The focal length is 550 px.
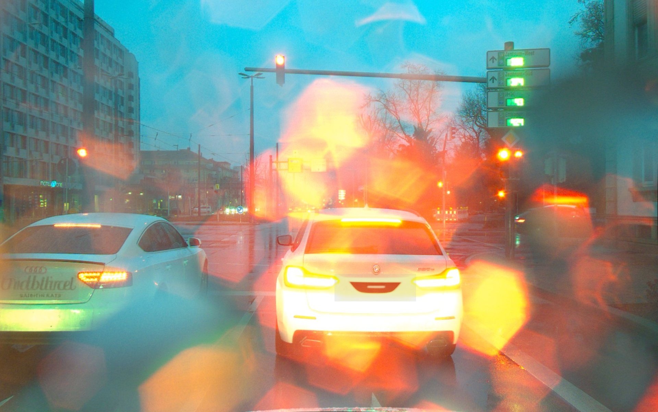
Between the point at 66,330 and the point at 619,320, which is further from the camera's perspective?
the point at 619,320

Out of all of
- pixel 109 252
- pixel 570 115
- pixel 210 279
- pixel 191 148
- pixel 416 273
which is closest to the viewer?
pixel 416 273

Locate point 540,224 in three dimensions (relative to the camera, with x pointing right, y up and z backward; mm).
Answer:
(9449, -943, -25353)

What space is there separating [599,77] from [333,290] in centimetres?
1367

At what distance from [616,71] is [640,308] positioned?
12172mm

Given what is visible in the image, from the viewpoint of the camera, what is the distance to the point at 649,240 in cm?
1629

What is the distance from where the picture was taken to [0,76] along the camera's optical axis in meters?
66.1

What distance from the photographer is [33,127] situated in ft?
243

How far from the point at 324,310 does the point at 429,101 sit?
1292 cm

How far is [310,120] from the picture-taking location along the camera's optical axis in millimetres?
68777

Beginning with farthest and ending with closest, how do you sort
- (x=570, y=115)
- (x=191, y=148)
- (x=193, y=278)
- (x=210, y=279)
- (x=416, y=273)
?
(x=191, y=148) → (x=570, y=115) → (x=210, y=279) → (x=193, y=278) → (x=416, y=273)

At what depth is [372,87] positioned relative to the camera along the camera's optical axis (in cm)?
483

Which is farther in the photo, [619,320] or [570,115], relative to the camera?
[570,115]

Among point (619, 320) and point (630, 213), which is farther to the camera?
point (630, 213)

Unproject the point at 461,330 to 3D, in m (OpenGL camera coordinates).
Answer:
(1.10, -1.06, -4.82)

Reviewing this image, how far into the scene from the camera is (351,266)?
4.87 metres

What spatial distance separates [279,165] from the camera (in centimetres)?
6902

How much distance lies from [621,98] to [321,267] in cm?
1638

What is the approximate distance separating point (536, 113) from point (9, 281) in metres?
14.6

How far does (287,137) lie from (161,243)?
63308mm

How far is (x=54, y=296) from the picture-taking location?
499 centimetres

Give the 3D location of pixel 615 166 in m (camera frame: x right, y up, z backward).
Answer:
(9.22, 1.13, -18.16)

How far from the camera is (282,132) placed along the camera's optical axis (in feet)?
226
